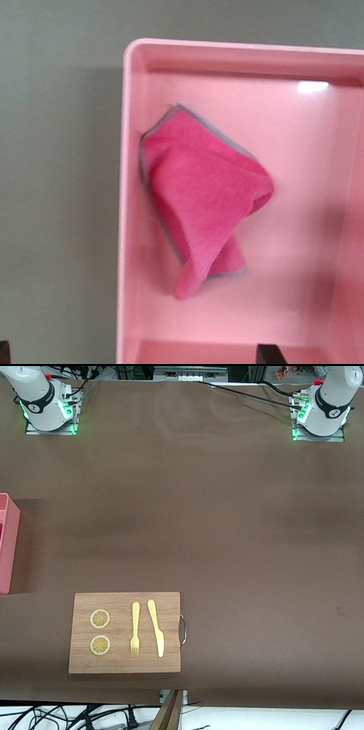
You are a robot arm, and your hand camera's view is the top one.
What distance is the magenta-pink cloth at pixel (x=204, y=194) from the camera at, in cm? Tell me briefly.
Roughly 39.6 centimetres from the viewpoint.

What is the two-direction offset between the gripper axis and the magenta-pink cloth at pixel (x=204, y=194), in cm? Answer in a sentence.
The offset is 5.0 centimetres to the right and 3.9 centimetres up.

